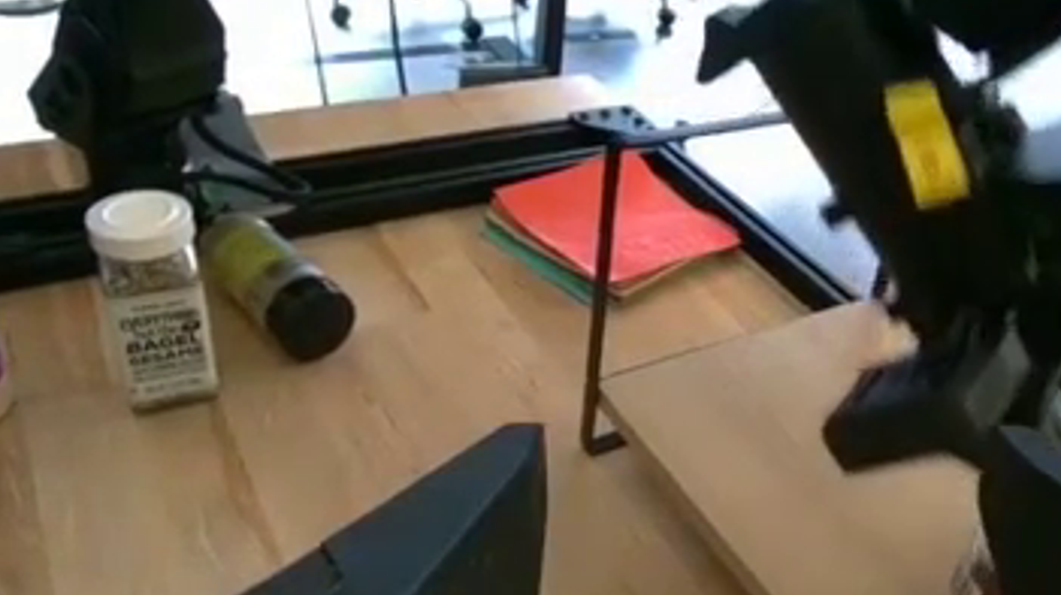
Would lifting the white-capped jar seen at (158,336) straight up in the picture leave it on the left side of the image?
yes
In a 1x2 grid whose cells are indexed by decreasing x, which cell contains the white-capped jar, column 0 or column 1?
column 1
